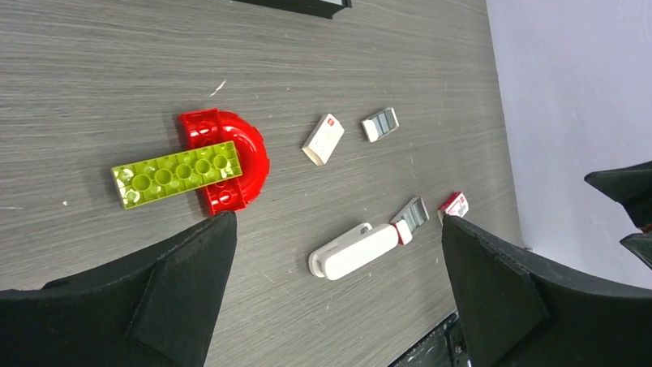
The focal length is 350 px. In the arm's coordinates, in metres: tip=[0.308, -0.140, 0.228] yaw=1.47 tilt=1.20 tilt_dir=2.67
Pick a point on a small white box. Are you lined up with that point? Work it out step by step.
Small white box: at (321, 143)
Where the gripper would land if it went straight down: (175, 227)
Error right in the image ≈ 0.144 m
Error up in the image ≈ 0.097 m
Image right, in the arm's axes = (cos(yaw), sin(yaw)) = (cos(1.47), sin(1.47)) = (0.101, 0.995)
Image up, in the arm's axes = (-sin(yaw), cos(yaw)) = (-0.995, 0.101)
Move = error right × image right + error up × image up = 0.144 × (0.101, 0.995) + 0.097 × (-0.995, 0.101) = (-0.082, 0.153) m
New position = tip + move = (0.308, -0.140) + (-0.082, 0.153) = (0.226, 0.013) m
Length of the move = √((-0.082)² + 0.153²) = 0.174 m
Lined up (within 0.02 m)? 0.174 ≥ 0.02, so no
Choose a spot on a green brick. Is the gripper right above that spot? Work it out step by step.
Green brick: at (158, 178)
Where the gripper would land if it went straight down: (175, 227)
Error right in the image ≈ -0.026 m
Error up in the image ≈ 0.036 m
Image right, in the arm's axes = (cos(yaw), sin(yaw)) = (cos(1.47), sin(1.47)) = (0.101, 0.995)
Image up, in the arm's axes = (-sin(yaw), cos(yaw)) = (-0.995, 0.101)
Move = error right × image right + error up × image up = -0.026 × (0.101, 0.995) + 0.036 × (-0.995, 0.101) = (-0.038, -0.022) m
New position = tip + move = (0.308, -0.140) + (-0.038, -0.022) = (0.270, -0.162) m
Length of the move = √((-0.038)² + (-0.022)²) = 0.044 m
Lined up (within 0.02 m)? 0.044 ≥ 0.02, so no
